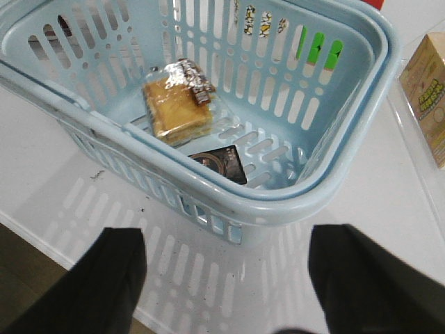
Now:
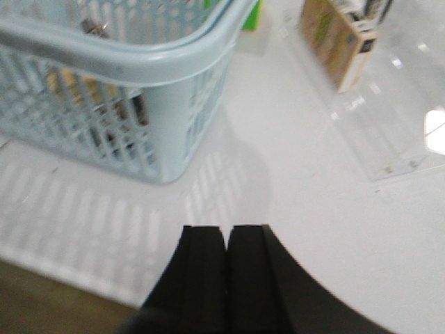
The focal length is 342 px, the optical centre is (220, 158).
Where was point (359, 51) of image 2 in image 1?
out of view
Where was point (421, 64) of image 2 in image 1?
out of view
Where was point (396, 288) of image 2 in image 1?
out of view
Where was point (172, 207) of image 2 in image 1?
[247, 275]
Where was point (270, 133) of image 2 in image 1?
[358, 207]
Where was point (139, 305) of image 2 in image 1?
out of view
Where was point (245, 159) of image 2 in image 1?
hidden
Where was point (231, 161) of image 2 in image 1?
hidden
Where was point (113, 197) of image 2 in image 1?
[192, 251]
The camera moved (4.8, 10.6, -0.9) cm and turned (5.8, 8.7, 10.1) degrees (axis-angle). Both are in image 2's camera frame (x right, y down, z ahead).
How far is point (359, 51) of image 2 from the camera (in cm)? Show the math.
Same point in image 1: out of view, so can't triangulate
Depth by eye ~ 41.7 cm
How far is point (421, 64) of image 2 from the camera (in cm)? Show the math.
Same point in image 1: out of view, so can't triangulate
Depth by eye ~ 52.7 cm
